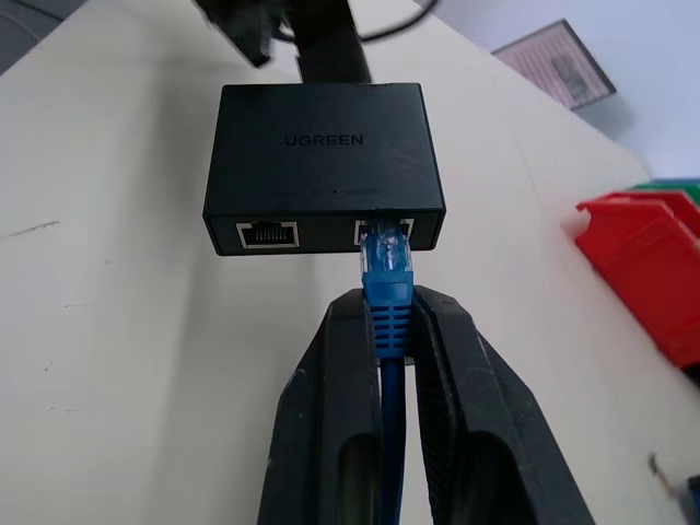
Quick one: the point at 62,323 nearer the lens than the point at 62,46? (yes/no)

yes

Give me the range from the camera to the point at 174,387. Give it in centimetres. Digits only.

15.1

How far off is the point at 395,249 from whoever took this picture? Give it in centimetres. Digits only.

10.1

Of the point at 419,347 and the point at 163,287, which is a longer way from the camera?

point at 163,287

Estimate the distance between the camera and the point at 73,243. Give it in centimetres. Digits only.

16.1

